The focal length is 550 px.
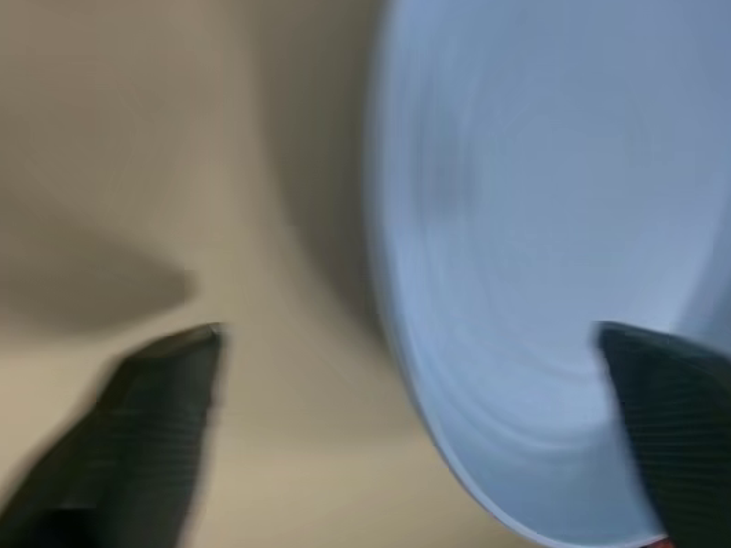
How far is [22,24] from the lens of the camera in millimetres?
81

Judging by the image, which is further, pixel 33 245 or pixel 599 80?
pixel 599 80

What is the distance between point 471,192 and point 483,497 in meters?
0.068

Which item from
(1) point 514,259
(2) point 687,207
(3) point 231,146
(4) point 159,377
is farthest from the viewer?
(2) point 687,207

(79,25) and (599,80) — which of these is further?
(599,80)

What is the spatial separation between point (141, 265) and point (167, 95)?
3.0cm

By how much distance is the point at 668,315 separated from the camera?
183 mm

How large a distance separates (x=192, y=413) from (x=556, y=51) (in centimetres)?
11.4

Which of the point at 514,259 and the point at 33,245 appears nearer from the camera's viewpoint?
the point at 33,245

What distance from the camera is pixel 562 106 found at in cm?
13.5

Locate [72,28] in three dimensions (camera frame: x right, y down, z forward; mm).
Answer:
(-45, -38, 84)

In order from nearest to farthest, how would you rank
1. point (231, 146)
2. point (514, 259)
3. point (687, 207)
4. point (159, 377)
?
point (159, 377)
point (231, 146)
point (514, 259)
point (687, 207)

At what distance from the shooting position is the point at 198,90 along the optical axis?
3.75 inches

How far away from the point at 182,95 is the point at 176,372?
0.157 feet

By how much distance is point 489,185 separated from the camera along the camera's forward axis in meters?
0.128

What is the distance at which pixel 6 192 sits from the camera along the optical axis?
84 millimetres

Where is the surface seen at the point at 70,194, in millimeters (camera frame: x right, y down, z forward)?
(-49, -13, 89)

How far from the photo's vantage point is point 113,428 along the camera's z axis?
66 millimetres

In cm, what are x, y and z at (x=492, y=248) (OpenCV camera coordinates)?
(3.1, -0.6, 13.3)

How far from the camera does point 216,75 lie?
96 mm

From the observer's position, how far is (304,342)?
116 mm

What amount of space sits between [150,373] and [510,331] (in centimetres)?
9.6

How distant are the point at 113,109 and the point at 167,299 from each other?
35 millimetres
